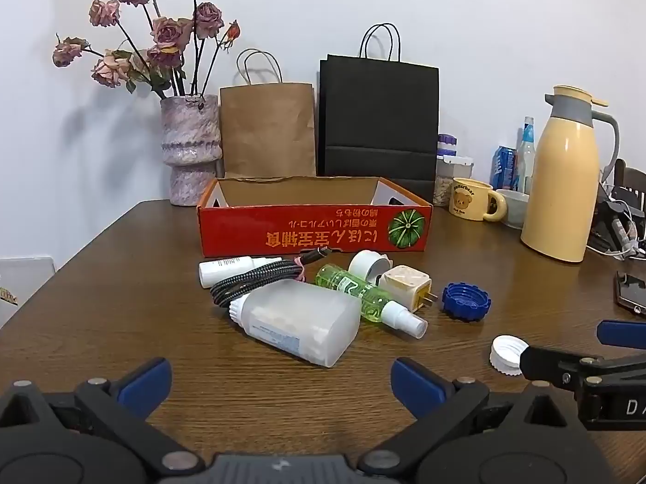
Taking horizontal pixel position as a number rising toward the right, does the blue cap seen at 464,301 score lower than the frosted plastic bottle seen at 310,322? Format: JSON
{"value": "no"}
If this photo were cut into a left photo and a right photo, which one, right or left, would the blue cap seen at 464,301 mostly be missing from? Format: JSON
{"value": "left"}
